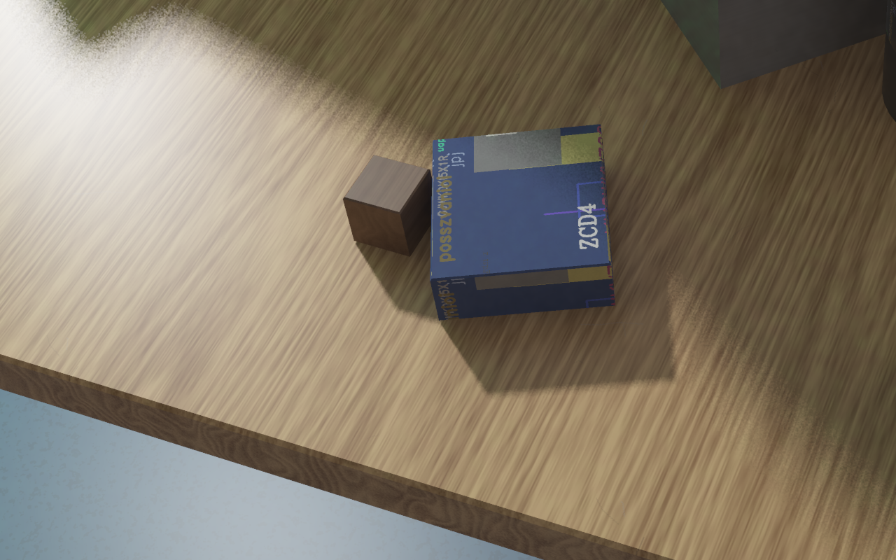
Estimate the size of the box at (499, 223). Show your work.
Real size ~ 7.8 cm
Edges: (431, 229), (607, 214)
Apparent size = sqrt((607 - 431)**2 + (229 - 214)**2) = 177 px
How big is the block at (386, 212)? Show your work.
Real size ~ 4.0 cm
Edges: (377, 246), (401, 161)
Apparent size = sqrt((401 - 377)**2 + (246 - 161)**2) = 88 px
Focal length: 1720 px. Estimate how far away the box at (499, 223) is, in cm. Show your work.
Depth = focal length * real size / apparent size = 1720 * 7.8 / 177 = 75.8 cm
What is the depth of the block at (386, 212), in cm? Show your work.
Depth = focal length * real size / apparent size = 1720 * 4.0 / 88 = 78.2 cm
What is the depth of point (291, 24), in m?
0.908
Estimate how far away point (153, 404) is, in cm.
75.2
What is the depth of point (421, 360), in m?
0.746
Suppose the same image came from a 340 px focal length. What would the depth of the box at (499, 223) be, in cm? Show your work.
Depth = focal length * real size / apparent size = 340 * 7.8 / 177 = 15.0 cm
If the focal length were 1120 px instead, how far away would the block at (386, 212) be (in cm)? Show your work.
Depth = focal length * real size / apparent size = 1120 * 4.0 / 88 = 50.9 cm
